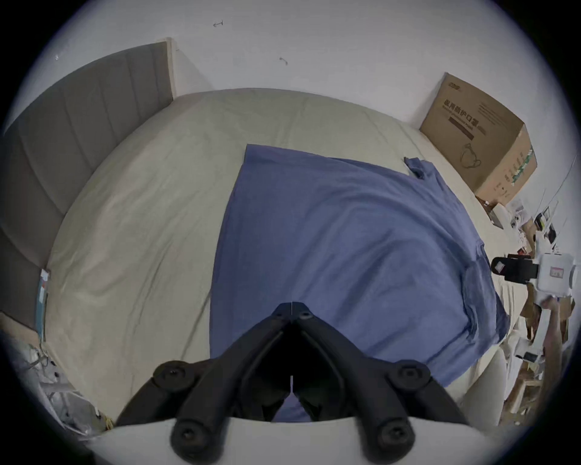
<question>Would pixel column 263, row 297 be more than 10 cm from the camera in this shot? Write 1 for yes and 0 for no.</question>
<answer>1</answer>
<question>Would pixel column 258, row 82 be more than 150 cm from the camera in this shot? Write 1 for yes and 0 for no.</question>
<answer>0</answer>
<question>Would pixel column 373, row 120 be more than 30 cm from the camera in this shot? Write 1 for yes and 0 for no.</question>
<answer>1</answer>
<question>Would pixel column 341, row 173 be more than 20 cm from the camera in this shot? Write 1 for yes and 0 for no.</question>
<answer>1</answer>
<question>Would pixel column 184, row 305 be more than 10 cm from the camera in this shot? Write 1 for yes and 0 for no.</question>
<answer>1</answer>
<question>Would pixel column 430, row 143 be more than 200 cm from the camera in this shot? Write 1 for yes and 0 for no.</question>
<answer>0</answer>
